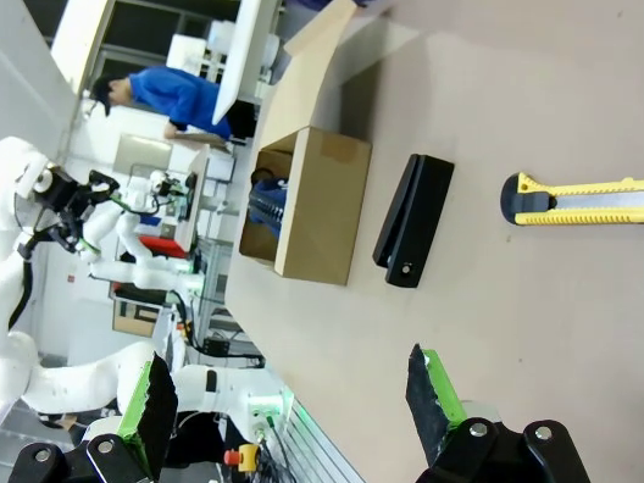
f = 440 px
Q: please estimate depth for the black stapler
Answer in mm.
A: 389 mm
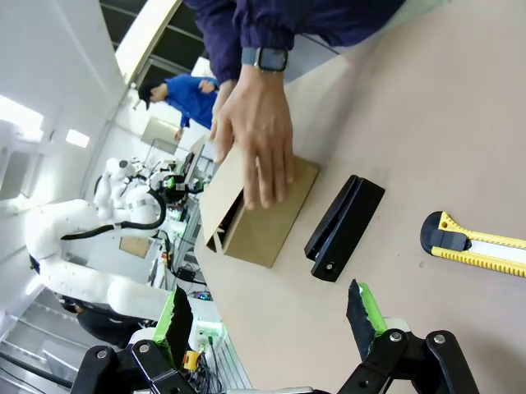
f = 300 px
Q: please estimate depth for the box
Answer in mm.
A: 452 mm
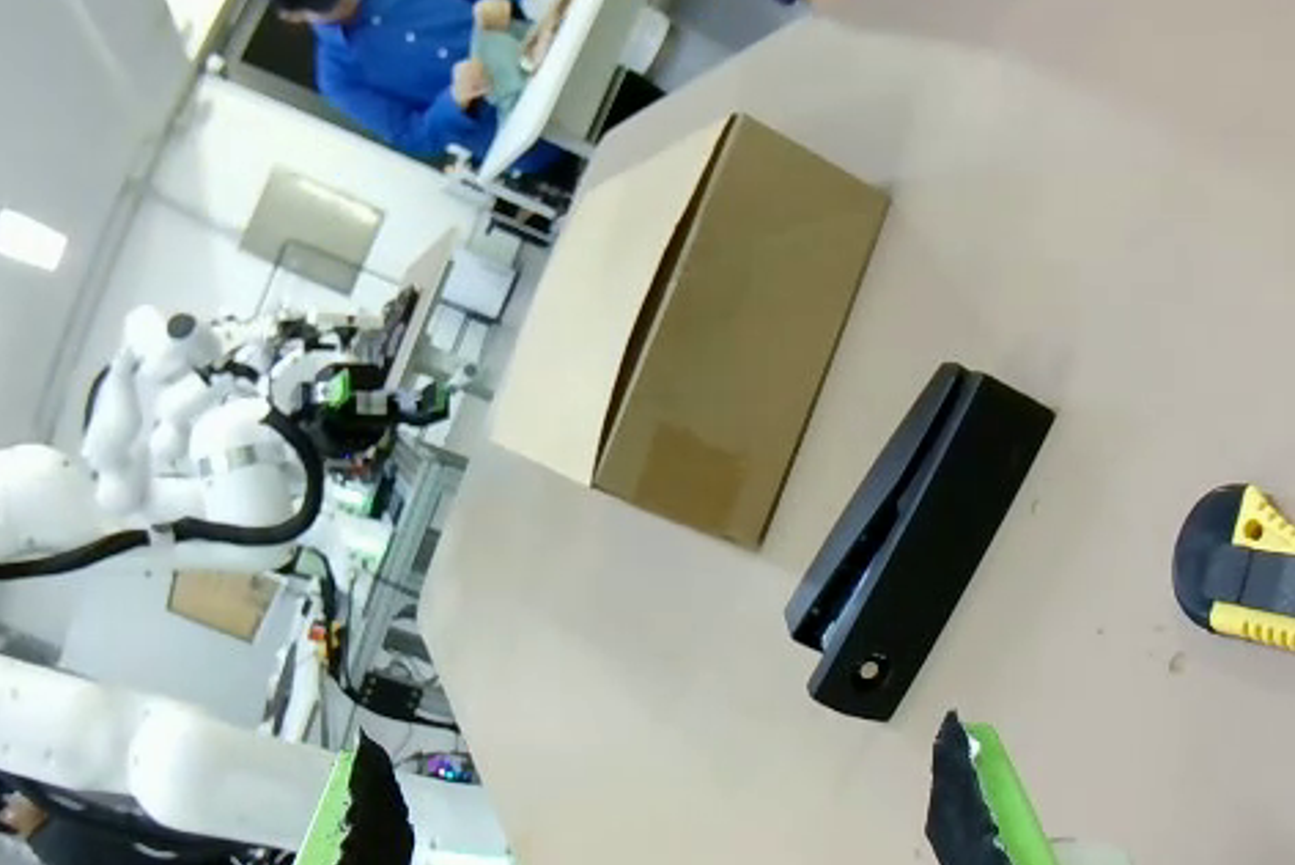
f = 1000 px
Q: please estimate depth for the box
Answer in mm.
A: 443 mm
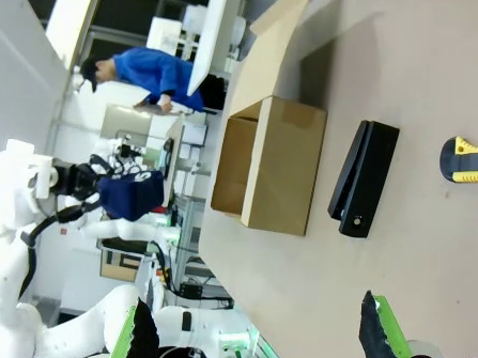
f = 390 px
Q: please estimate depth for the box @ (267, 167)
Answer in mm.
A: 516 mm
